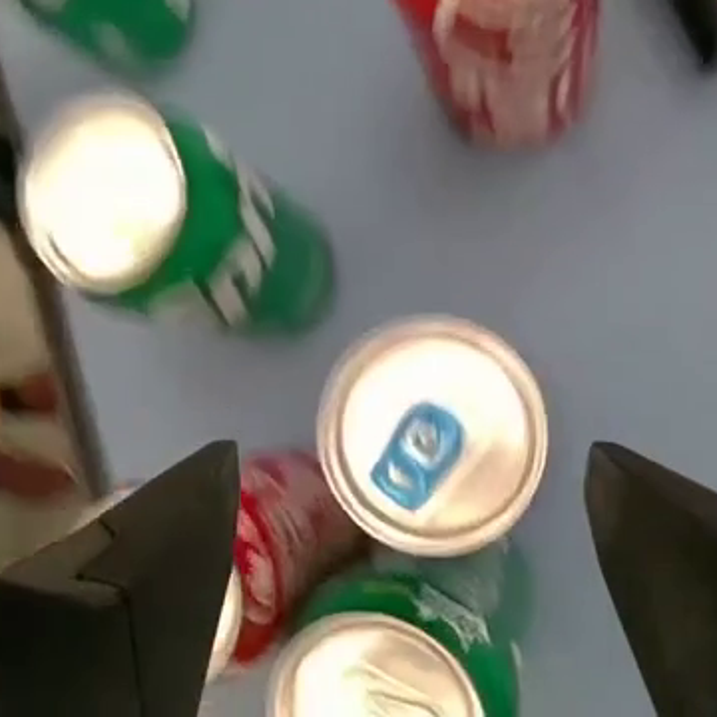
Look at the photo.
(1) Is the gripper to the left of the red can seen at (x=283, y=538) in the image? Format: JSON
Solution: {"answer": false}
